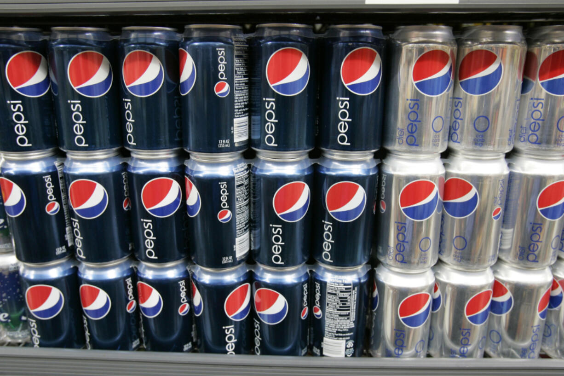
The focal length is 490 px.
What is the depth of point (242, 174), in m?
0.485
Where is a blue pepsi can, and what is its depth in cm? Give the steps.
Position in the image: (214, 88)
Edge pixels: (211, 25), (216, 152)
Apparent size = sqrt((216 - 211)^2 + (152 - 25)^2) = 127 px
Real size ≈ 12.1 cm
Depth = focal length * real size / apparent size = 490 * 12.1 / 127 = 46.7 cm
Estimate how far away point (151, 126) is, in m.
0.468
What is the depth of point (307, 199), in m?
0.484
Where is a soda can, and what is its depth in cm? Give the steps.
Position in the image: (488, 89)
Edge pixels: (479, 151), (497, 25)
Apparent size = sqrt((497 - 479)^2 + (151 - 25)^2) = 127 px
Real size ≈ 12.1 cm
Depth = focal length * real size / apparent size = 490 * 12.1 / 127 = 46.7 cm
